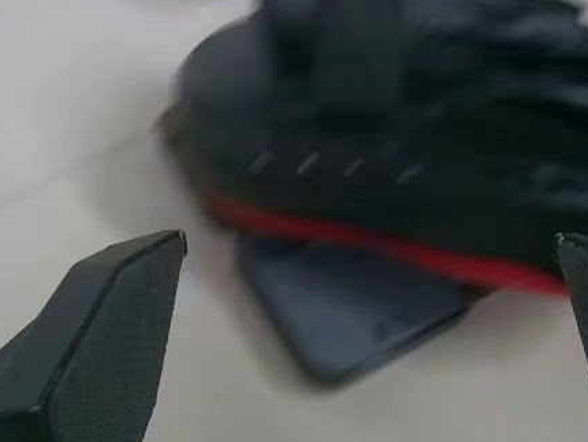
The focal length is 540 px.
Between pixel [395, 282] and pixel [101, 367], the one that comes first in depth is pixel [101, 367].
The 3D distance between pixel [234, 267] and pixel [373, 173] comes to 8 centimeters.
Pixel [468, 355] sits 23 centimeters from the camera.
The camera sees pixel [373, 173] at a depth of 20 centimeters.
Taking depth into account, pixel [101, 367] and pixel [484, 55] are 17 centimeters apart.
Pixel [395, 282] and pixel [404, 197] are 5 centimeters apart.
